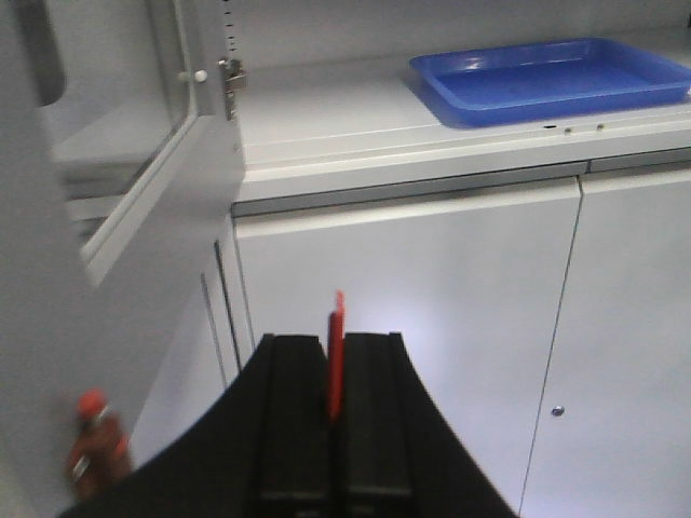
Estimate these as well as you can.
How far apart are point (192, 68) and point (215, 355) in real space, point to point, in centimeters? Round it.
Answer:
Approx. 39 cm
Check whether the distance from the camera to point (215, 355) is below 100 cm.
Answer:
Yes
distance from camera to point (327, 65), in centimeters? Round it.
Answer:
Approx. 96 cm
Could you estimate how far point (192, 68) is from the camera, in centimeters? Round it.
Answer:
Approx. 46 cm
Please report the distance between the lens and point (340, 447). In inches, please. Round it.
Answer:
Approx. 3 in
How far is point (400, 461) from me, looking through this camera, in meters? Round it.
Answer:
Approx. 0.08 m
